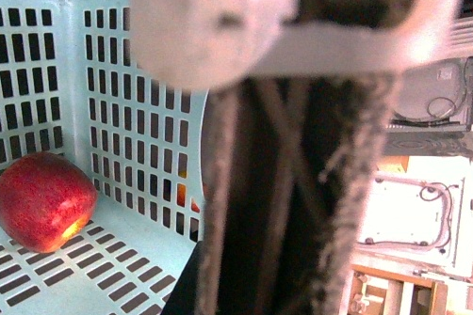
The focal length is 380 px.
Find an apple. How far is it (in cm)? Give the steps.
Pixel: (42, 202)
Endpoints: (9, 167), (76, 234)
Size in the image = √((76 − 9)² + (234 − 167)²) = 95 px
True size ≈ 7.0 cm
Depth = focal length × true size ÷ size in the image = 380 × 7.0 ÷ 95 = 28.0 cm
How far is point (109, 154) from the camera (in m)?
0.33
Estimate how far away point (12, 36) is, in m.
0.28
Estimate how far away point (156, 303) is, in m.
0.27
